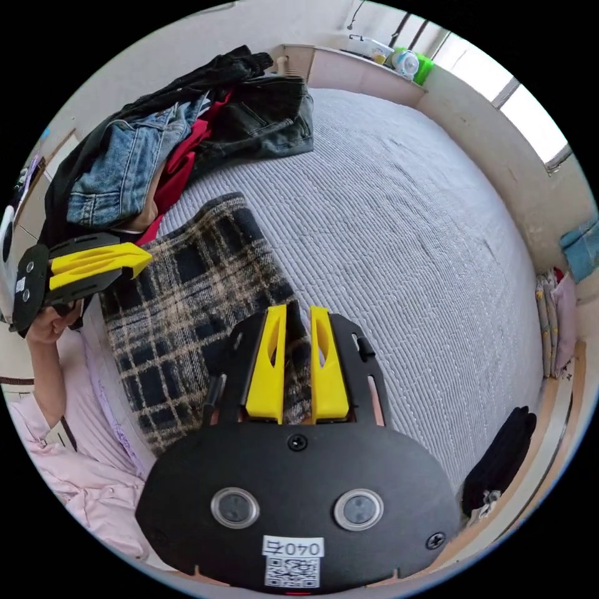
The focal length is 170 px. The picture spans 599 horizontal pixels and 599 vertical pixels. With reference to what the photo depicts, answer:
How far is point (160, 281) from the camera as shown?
174mm

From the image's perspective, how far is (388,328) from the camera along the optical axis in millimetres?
228

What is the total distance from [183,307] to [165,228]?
5.50 inches

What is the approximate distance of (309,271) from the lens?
0.735ft

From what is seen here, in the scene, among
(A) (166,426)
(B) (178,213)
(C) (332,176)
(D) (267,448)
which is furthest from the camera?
(C) (332,176)

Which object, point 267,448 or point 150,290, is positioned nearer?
point 267,448

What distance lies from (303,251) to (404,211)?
240mm

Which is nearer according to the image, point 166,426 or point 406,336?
point 166,426

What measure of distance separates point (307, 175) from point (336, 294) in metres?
0.22

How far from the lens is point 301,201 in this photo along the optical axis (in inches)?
9.65

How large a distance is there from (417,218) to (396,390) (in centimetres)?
32.9

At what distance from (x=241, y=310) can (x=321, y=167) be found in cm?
29.7

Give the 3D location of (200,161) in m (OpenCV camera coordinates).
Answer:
(-0.150, -0.218, 0.184)

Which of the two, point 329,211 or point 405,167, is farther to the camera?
point 405,167

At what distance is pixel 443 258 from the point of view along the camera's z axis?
27.6 cm

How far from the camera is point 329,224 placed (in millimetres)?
245

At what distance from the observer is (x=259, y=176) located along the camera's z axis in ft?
0.79

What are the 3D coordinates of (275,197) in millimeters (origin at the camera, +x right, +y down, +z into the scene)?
(-38, -168, 239)

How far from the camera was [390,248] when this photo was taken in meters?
0.25

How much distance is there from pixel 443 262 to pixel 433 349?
175 mm

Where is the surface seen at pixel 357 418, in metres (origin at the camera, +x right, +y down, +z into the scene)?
(0.021, 0.042, 0.055)

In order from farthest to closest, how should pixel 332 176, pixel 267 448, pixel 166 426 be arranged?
pixel 332 176, pixel 166 426, pixel 267 448

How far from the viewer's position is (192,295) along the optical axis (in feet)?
0.58
